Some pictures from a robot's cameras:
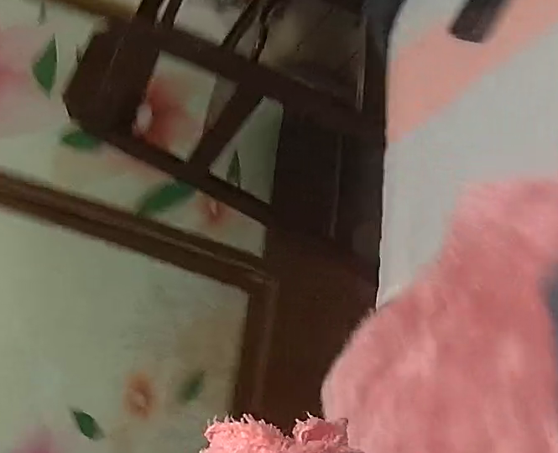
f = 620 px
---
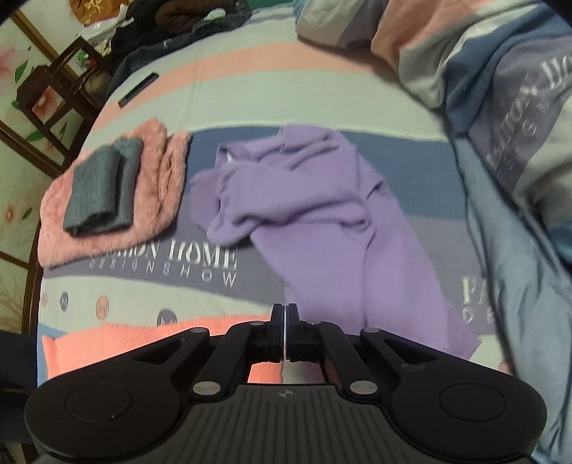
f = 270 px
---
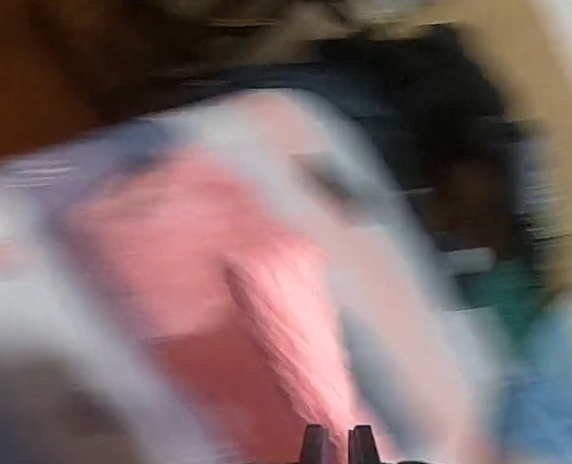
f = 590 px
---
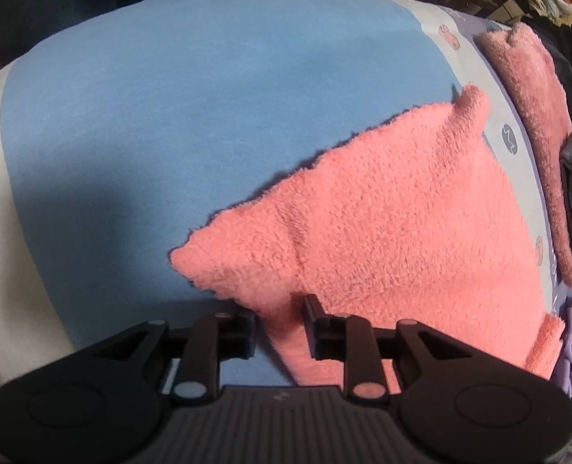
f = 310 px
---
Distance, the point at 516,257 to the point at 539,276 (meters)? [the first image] Around 0.02 metres.
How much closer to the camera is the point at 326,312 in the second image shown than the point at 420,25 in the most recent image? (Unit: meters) 0.05 metres.
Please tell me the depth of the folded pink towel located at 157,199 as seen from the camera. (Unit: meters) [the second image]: Around 0.36 metres.
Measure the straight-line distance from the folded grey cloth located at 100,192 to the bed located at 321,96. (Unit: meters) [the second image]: Around 0.40 metres.
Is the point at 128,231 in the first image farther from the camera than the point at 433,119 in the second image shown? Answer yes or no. Yes.
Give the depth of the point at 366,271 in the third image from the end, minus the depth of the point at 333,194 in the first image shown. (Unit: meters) -1.29 metres.
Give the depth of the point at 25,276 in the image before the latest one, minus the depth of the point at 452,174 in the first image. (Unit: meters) -0.09 metres.
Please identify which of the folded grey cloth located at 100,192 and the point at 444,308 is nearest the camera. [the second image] The point at 444,308.
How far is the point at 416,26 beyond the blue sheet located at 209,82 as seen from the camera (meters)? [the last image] Around 0.10 metres.
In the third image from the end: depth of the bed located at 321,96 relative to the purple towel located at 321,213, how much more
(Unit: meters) Around 0.14 metres.
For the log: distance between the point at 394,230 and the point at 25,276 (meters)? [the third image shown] Around 0.74 metres.
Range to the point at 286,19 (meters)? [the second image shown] Around 0.58 metres.
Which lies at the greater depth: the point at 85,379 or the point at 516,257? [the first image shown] The point at 85,379.
